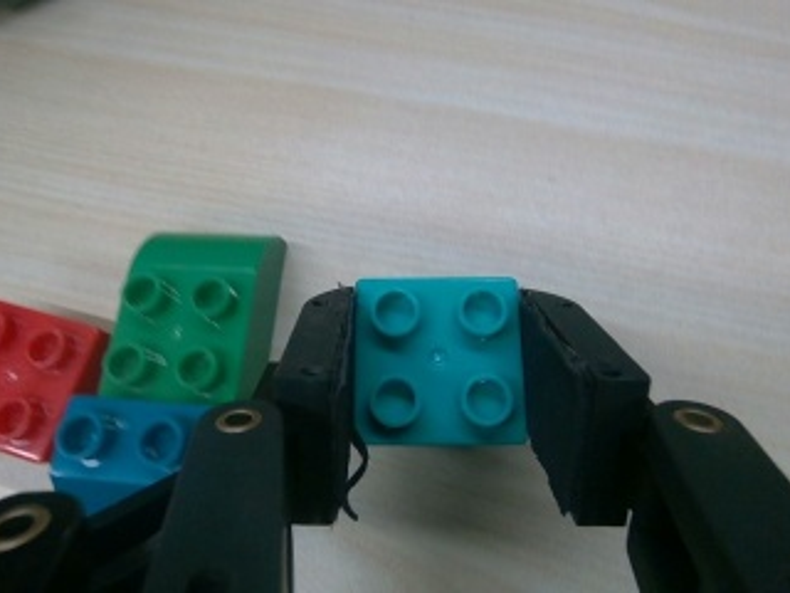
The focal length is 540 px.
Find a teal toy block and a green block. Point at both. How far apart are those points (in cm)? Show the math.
Teal toy block: at (438, 396), depth ≈ 9.7 cm
Green block: at (186, 354), depth ≈ 11.7 cm
Gap across the image ≈ 5.3 cm
Depth gap = 11.7 - 9.7 = 2.0 cm
Distance = sqrt(gap across the image^2 + depth gap^2) = sqrt(5.3^2 + 2.0^2) = 5.7 cm
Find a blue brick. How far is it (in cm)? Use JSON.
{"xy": [122, 438], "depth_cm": 10.9}
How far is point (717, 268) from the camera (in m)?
0.137
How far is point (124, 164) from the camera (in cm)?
16.2
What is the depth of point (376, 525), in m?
0.124
